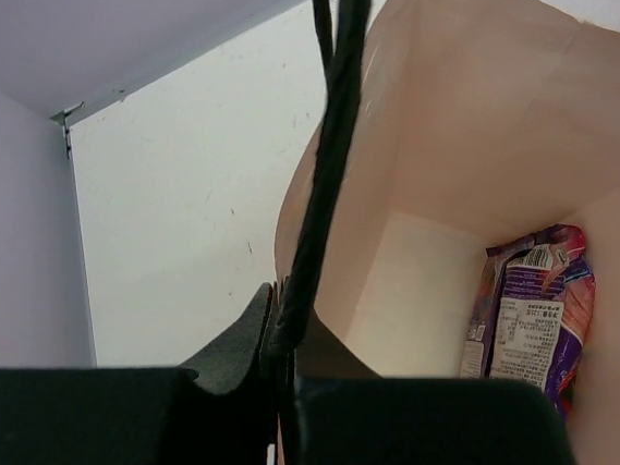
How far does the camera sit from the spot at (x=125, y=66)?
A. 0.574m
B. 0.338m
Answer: A.
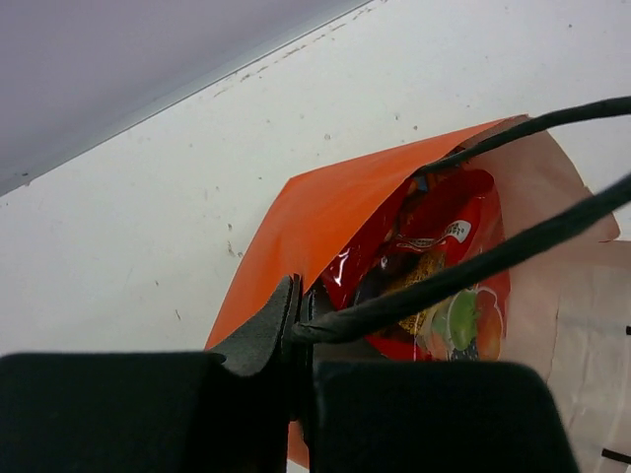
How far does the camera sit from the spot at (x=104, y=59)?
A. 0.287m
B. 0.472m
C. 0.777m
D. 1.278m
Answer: B.
